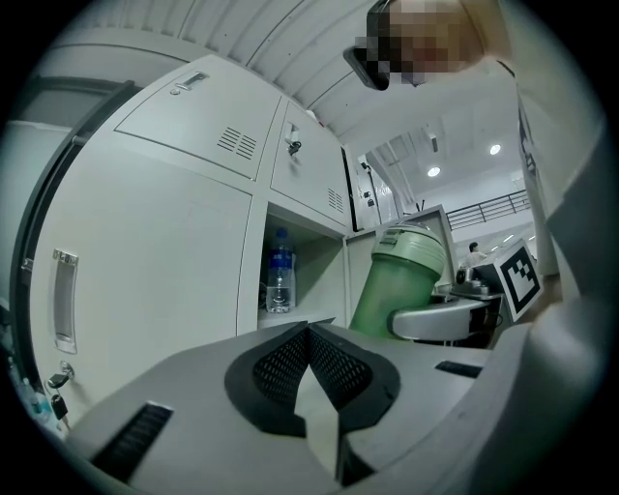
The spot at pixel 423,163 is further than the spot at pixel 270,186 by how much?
354.0 cm
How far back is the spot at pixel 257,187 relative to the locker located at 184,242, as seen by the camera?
9.1 cm
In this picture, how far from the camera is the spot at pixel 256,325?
18.6 cm
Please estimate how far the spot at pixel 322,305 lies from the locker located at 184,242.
39.5 cm
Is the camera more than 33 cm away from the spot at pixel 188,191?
no
